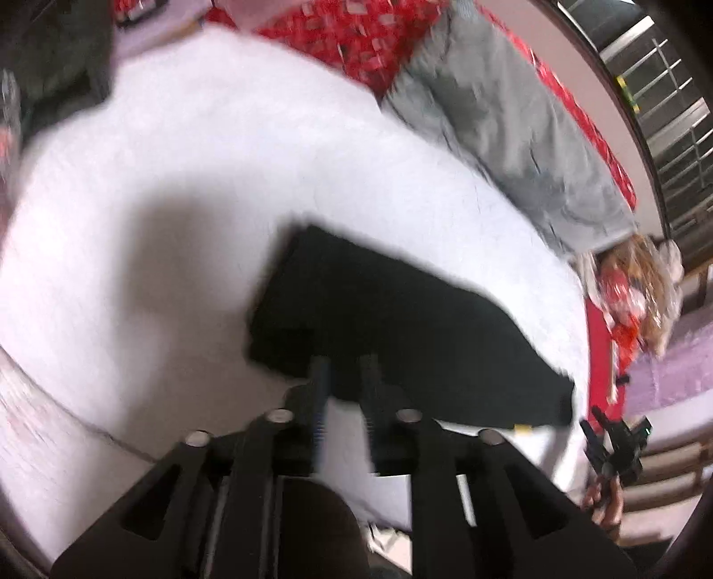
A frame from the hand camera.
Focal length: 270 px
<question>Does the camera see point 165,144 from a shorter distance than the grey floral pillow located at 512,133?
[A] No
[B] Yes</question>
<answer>B</answer>
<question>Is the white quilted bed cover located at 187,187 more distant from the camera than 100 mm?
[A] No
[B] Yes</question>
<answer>B</answer>
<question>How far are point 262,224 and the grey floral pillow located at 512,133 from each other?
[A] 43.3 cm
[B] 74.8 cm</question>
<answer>A</answer>
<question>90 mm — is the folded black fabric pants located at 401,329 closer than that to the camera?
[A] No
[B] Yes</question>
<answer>A</answer>
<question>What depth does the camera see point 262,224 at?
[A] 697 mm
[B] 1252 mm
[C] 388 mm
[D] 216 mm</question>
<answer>D</answer>
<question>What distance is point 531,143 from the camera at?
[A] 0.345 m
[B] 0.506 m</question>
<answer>A</answer>
